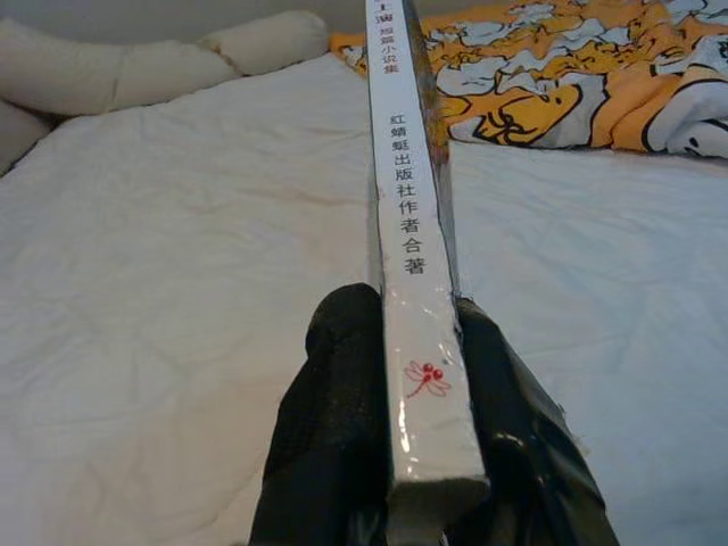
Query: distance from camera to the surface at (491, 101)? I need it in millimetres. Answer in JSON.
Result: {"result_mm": 665}
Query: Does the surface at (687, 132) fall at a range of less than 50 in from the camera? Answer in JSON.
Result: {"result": true}
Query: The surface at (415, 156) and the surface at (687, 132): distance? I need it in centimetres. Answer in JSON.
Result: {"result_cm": 52.1}
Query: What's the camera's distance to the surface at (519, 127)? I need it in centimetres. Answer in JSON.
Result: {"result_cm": 59.7}
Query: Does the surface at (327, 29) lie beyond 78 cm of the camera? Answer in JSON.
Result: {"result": true}
